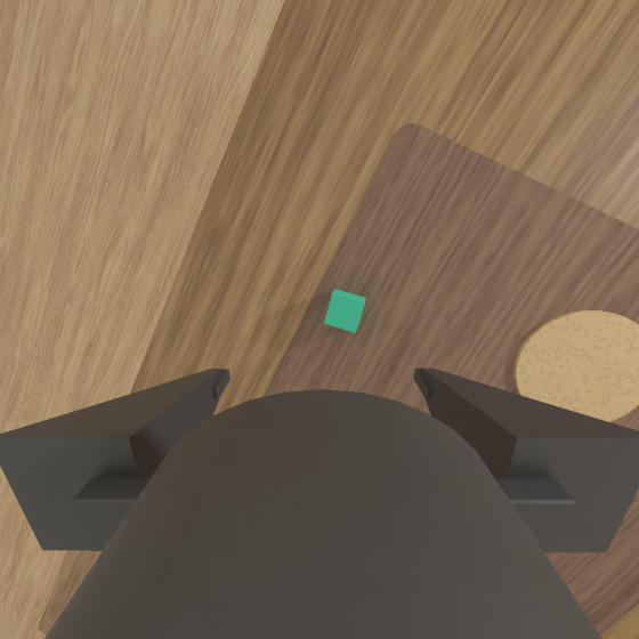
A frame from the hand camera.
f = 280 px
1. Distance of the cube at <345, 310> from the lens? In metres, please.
0.227
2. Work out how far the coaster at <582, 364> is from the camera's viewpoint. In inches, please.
8.9
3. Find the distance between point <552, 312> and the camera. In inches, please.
8.9
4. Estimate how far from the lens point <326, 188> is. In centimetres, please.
23.8
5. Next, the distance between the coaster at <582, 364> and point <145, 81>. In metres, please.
1.403
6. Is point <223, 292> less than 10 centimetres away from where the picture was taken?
No
